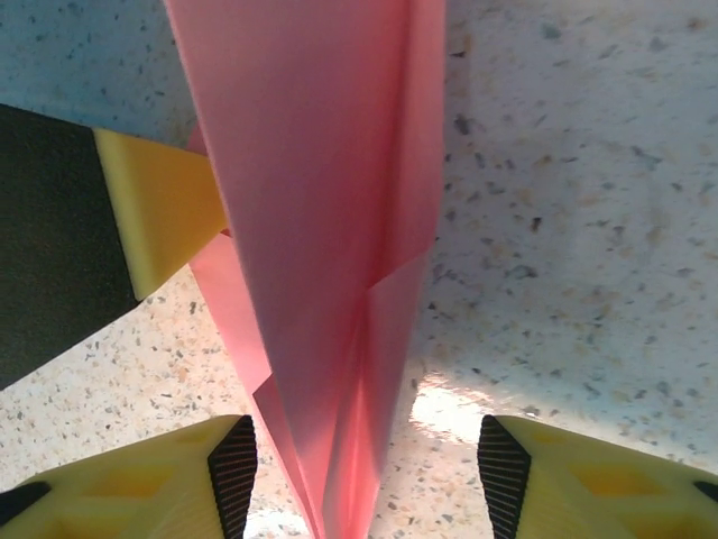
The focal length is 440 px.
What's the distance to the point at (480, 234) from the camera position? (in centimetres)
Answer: 10.9 cm
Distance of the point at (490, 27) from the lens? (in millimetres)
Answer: 99 mm
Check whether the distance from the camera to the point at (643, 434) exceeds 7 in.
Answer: No
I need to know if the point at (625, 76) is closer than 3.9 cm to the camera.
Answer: No
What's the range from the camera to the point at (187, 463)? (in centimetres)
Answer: 6.9 cm
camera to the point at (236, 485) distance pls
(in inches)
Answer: 3.2 in
